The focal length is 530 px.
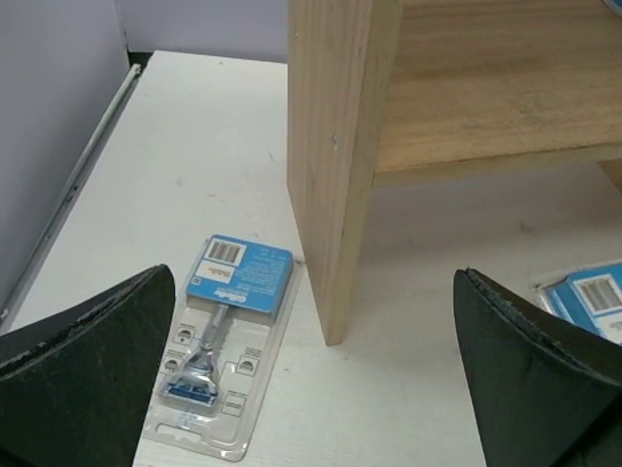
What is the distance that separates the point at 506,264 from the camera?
1.737 feet

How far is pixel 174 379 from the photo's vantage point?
434 millimetres

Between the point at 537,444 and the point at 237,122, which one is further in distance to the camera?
the point at 237,122

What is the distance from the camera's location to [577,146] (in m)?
0.32

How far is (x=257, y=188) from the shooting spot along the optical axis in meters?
0.58

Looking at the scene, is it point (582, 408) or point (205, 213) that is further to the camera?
point (205, 213)

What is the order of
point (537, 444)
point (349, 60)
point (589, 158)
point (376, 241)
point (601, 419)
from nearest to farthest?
point (601, 419) → point (537, 444) → point (349, 60) → point (589, 158) → point (376, 241)

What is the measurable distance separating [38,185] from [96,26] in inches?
8.69

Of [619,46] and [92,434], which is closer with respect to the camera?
[92,434]

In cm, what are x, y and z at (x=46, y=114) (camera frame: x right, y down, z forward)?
(-27.8, -12.5, 55.6)

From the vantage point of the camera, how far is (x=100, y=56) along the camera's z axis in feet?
2.17

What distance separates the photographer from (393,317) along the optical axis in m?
0.49

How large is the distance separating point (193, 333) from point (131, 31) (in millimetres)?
467

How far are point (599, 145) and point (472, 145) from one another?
8.5cm

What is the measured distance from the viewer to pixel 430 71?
0.36m

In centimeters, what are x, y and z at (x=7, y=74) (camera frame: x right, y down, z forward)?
(-27.7, -14.5, 48.2)

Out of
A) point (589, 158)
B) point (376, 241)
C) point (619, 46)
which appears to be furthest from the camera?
point (376, 241)

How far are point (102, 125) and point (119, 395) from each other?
0.61 meters

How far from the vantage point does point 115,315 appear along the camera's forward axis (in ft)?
0.37

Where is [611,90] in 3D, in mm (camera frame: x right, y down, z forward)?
(215, -102, 360)

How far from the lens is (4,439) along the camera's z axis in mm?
75

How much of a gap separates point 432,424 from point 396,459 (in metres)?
0.04

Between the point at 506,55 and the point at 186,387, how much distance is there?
0.36 m
